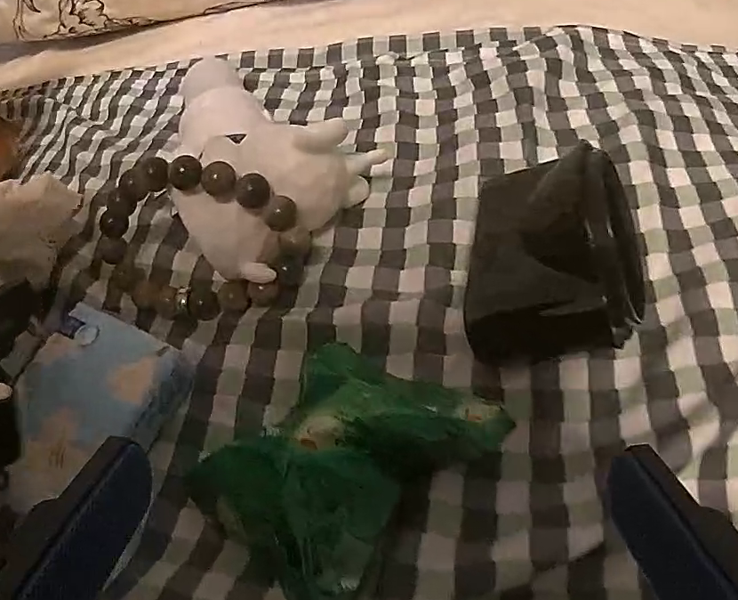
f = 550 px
Between the point at column 242, row 360 and the point at column 567, row 466, which is at greater depth? Answer: point at column 242, row 360
What depth would a depth sensor at the camera report for the point at column 513, row 379? Measure in inches. Just the number. Answer: 6.4
Where along the depth axis is the point at column 136, row 273, counting from the camera? Measure in inches. Just the number. Answer: 8.2
Is the point at column 7, row 177 less than 20 inches from the camera? (yes/no) Answer: Yes.
Which one is less deep in the scene, the point at column 342, row 594 or the point at column 422, row 185? Answer: point at column 342, row 594
